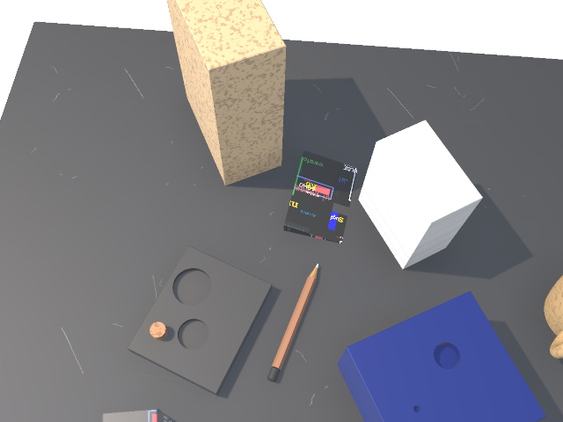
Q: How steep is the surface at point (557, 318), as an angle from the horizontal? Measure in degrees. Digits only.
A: 83
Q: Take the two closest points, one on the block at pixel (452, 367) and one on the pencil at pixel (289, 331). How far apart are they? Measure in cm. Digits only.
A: 4.2
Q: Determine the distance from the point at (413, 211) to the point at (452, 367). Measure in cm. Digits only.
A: 12.2
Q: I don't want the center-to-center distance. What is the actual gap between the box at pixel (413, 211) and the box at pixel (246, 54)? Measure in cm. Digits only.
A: 8.4
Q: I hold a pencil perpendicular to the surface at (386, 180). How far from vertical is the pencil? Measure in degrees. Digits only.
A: 90
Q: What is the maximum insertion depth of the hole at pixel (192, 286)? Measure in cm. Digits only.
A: 0.6
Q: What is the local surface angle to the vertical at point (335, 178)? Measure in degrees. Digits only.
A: 78
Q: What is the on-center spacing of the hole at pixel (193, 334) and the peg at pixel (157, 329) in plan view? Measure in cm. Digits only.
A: 2.8
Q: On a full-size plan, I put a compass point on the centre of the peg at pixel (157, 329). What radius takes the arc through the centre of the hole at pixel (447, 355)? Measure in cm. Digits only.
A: 22.7
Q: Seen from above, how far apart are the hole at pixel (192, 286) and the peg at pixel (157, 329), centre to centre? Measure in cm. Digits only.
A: 4.8
